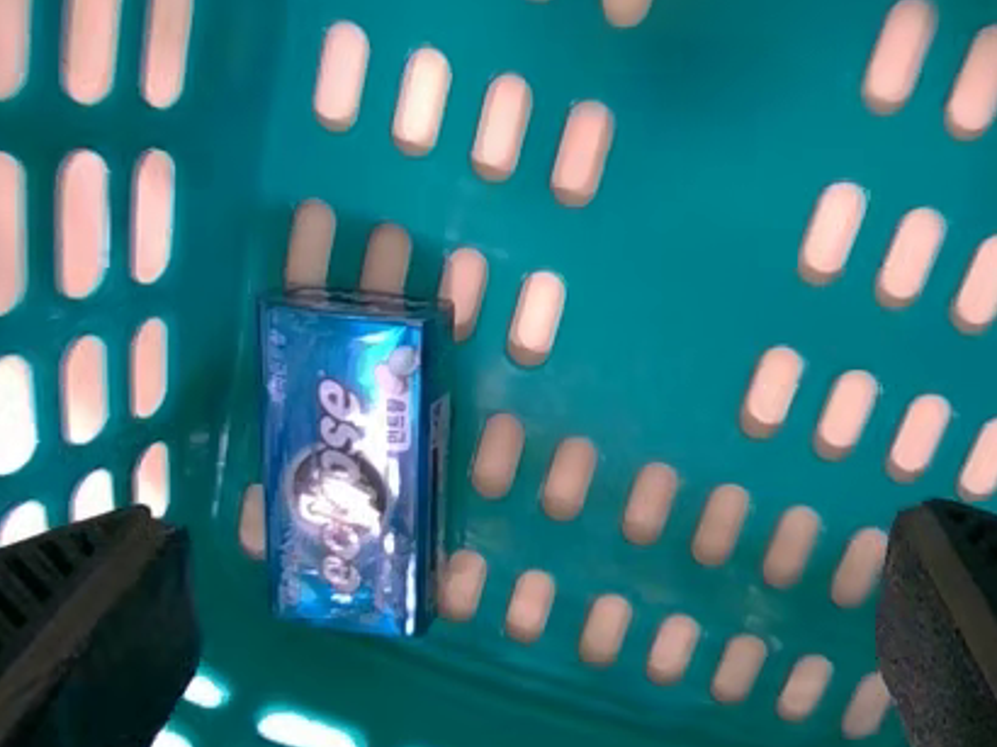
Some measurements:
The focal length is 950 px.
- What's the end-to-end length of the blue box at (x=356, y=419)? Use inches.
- It's about 3.1 in long.
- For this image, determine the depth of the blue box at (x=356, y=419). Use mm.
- Around 204 mm.
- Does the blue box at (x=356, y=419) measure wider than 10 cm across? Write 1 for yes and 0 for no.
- 0
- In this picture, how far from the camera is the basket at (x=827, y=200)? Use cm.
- Around 20.2 cm.
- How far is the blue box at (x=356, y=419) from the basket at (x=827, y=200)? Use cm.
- ~11.1 cm
